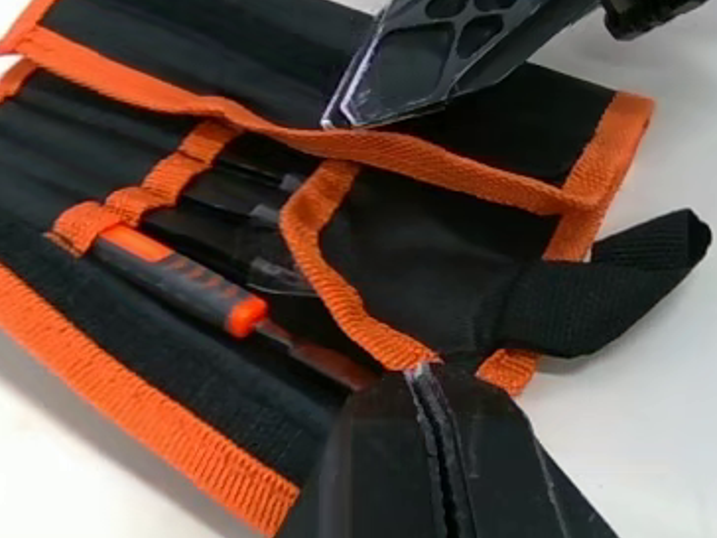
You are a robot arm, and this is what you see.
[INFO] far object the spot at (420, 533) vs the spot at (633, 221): spot at (633, 221)
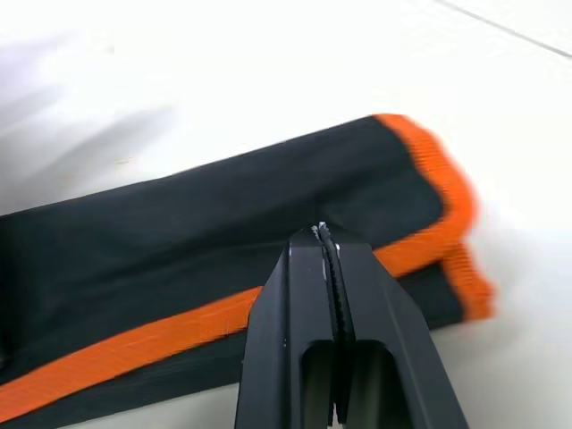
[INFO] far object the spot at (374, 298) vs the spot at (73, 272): spot at (73, 272)
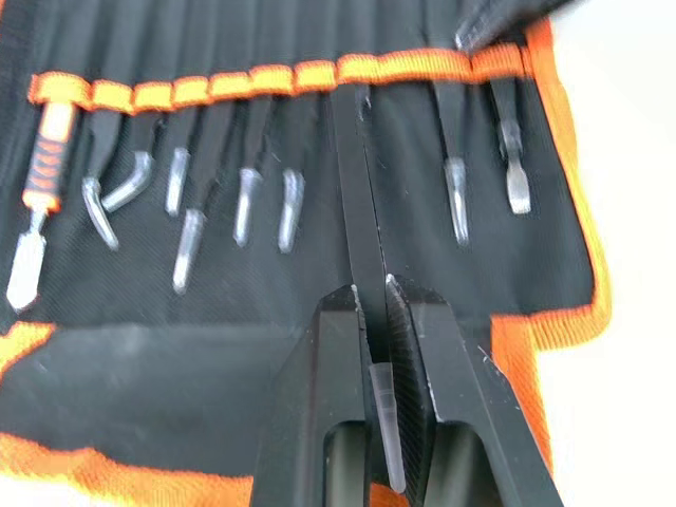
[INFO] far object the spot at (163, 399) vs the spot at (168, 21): spot at (168, 21)
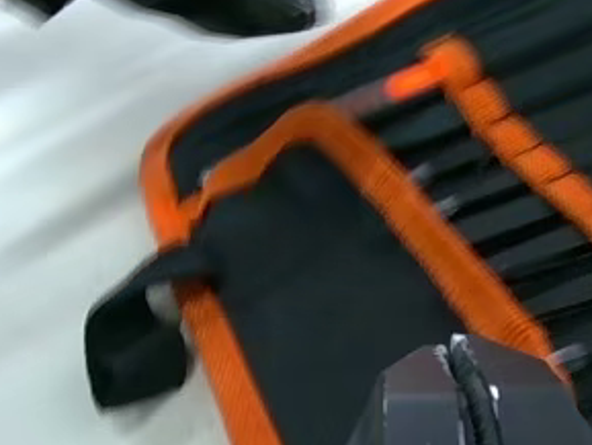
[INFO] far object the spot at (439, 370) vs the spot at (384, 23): spot at (384, 23)
